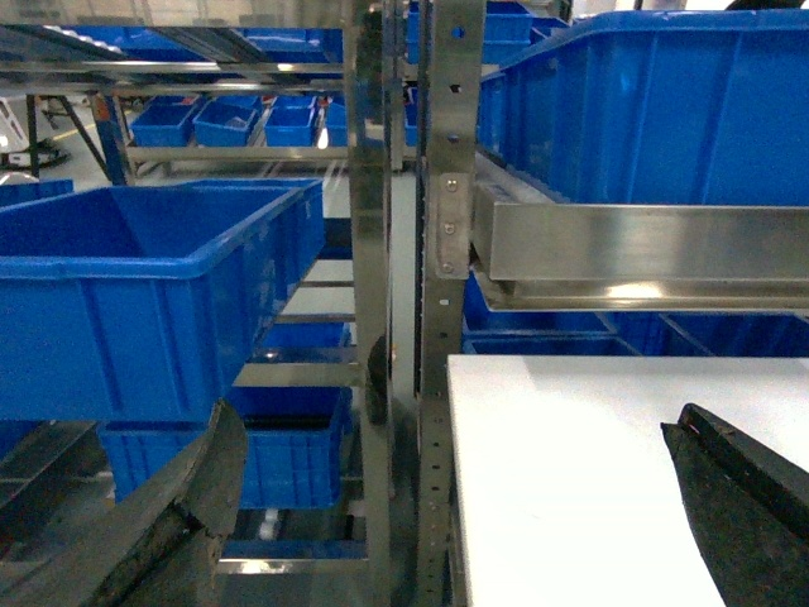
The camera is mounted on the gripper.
Do I correct left or right to get aligned with the large blue plastic bin @ (638, 106)?
=> With respect to the fingers, the large blue plastic bin @ (638, 106) is located on the right.
What is the depth gap between the gripper fingertips and the large blue plastic bin @ (638, 106), along the approach direction only? (Unit: cm)
=> Along the tool axis, the large blue plastic bin @ (638, 106) sits beyond the tool tip by 37.3 cm.
In the wrist camera, up or down from the end effector centerline, how far is the large blue plastic bin @ (638, 106)? (Unit: cm)
=> In end-effector coordinates, the vertical delta from the gripper's pointing axis to the large blue plastic bin @ (638, 106) is 0.3 cm up.
